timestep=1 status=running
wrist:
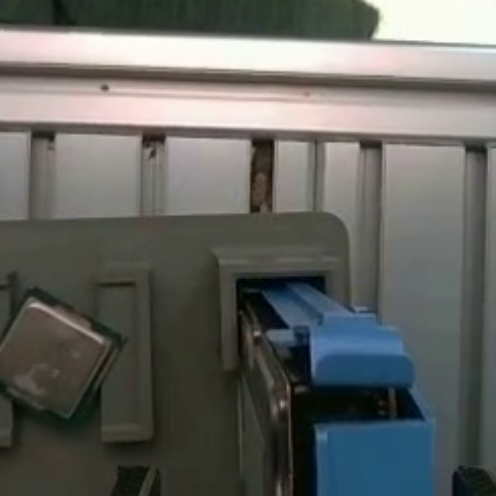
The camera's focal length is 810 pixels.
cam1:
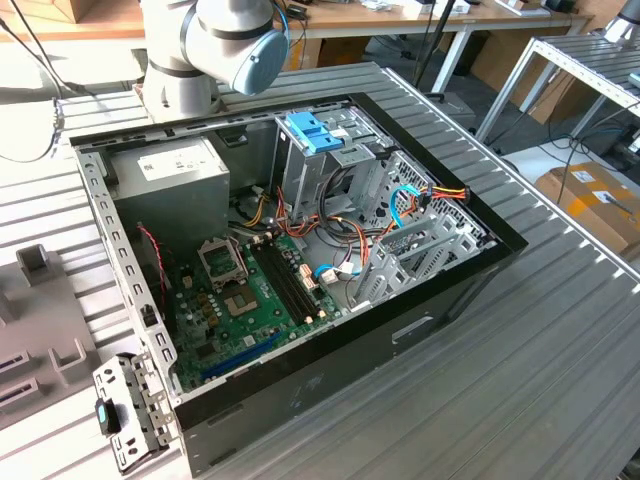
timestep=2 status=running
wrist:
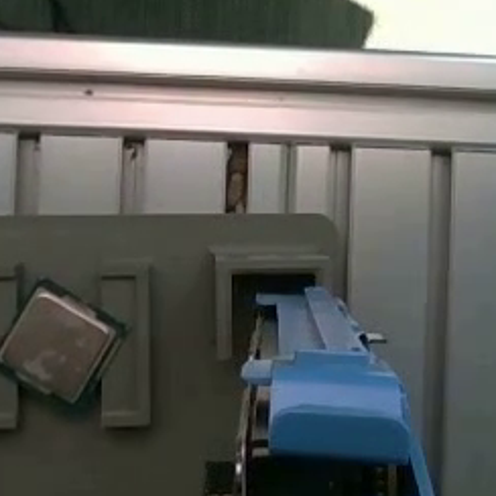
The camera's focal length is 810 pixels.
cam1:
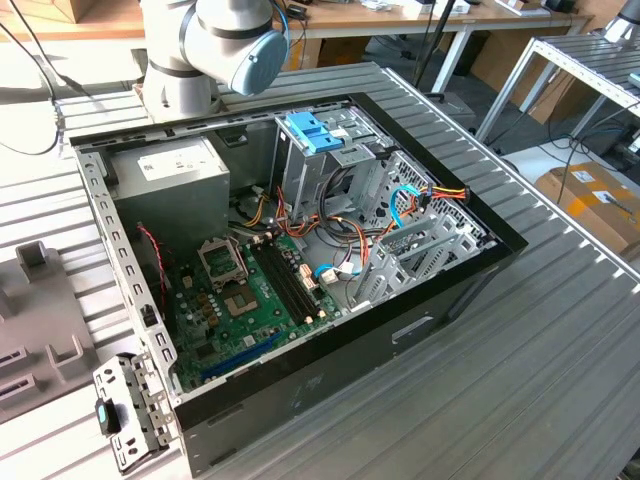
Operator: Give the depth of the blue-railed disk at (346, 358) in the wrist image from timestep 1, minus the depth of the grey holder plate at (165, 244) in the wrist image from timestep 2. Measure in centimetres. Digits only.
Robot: -17
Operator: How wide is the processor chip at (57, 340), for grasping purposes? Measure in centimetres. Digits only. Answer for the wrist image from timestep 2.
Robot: 4
